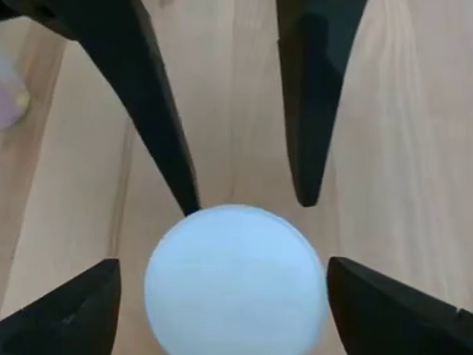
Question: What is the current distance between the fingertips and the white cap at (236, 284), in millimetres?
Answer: ~12 millimetres.

